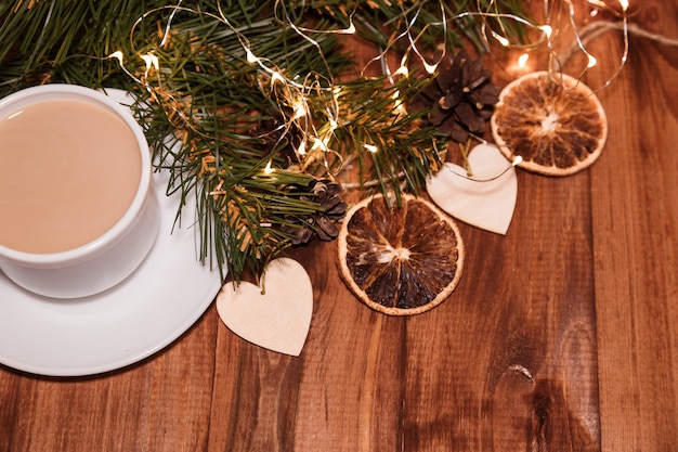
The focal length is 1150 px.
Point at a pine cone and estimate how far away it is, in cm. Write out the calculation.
Pixel: (460, 97)
Opposite edges: (454, 140), (467, 53)
Size in pixels = √((467 - 454)² + (140 - 53)²) = 88 px
Real size ≈ 4.4 cm
Distance = focal length × real size / size in pixels = 1150 × 4.4 / 88 = 57.5 cm
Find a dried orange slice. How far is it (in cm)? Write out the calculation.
Pixel: (400, 255)
Opposite edges: (340, 230), (458, 279)
Size in pixels = √((458 - 340)² + (279 - 230)²) = 128 px
Real size ≈ 6.3 cm
Distance = focal length × real size / size in pixels = 1150 × 6.3 / 128 = 56.6 cm
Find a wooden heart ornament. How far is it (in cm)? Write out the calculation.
Pixel: (271, 308)
Opposite edges: (222, 320), (312, 297)
Size in pixels = √((312 - 222)² + (320 - 297)²) = 93 px
Real size ≈ 4.6 cm
Distance = focal length × real size / size in pixels = 1150 × 4.6 / 93 = 56.9 cm
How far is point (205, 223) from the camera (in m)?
0.52
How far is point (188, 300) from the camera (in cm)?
52.8
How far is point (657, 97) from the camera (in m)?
0.61
